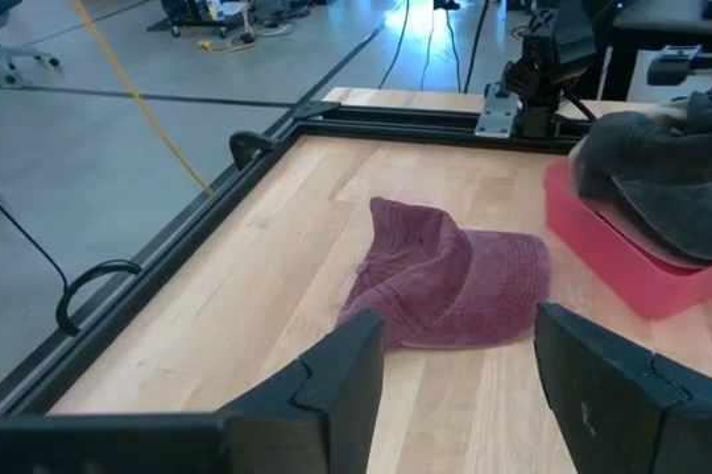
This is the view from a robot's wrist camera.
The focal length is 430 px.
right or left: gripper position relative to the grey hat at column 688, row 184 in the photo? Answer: Left.
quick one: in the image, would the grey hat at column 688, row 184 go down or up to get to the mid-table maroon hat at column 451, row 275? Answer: Down.
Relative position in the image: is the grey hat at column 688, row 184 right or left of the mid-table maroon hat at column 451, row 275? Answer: Right.
